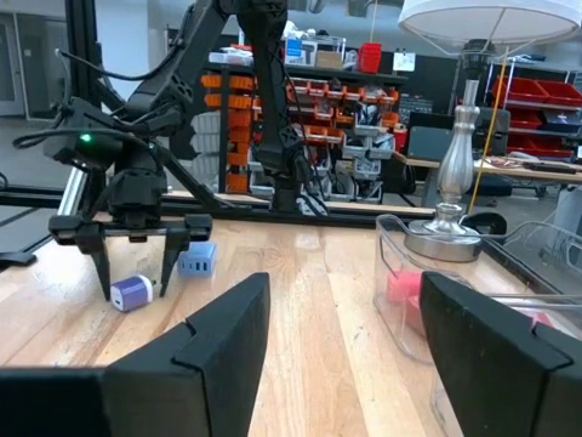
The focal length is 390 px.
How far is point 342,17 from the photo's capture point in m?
4.63

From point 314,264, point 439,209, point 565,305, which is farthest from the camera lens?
point 439,209

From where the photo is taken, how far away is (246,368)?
0.08m

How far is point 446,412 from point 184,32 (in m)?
0.54

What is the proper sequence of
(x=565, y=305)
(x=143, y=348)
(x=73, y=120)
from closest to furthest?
(x=143, y=348) < (x=565, y=305) < (x=73, y=120)

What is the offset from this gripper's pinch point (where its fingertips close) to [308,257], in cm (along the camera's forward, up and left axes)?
(50.5, -4.3, -1.3)

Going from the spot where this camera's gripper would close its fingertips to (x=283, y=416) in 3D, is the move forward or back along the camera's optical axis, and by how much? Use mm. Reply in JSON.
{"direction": "forward", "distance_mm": 202}

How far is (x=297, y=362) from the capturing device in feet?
1.23

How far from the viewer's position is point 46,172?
3309 millimetres

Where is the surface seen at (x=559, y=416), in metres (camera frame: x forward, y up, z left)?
(0.054, -0.028, -0.038)

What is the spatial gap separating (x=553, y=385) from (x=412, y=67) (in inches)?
185.04

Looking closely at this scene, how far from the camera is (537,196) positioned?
3.69 meters

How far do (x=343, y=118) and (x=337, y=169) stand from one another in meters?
0.33

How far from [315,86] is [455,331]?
7.592 feet

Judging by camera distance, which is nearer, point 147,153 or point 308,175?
point 147,153

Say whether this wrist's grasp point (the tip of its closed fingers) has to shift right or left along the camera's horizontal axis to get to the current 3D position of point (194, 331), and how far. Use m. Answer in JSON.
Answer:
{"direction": "left", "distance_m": 0.032}

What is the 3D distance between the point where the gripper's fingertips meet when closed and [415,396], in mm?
288

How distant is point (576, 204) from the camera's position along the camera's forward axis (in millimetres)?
2777

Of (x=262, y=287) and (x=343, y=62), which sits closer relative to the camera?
(x=262, y=287)

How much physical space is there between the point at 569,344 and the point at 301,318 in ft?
1.30

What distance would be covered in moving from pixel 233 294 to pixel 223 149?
9.101 ft

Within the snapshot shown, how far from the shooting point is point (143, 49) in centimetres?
461.3

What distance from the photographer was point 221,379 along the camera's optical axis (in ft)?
0.22

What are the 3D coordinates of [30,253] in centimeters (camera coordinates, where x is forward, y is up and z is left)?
(55.6, -4.8, 36.3)

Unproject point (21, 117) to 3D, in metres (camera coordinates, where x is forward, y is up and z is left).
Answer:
(5.228, 1.326, 3.531)

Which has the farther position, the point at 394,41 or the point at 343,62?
the point at 394,41

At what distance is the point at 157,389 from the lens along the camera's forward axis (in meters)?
0.05
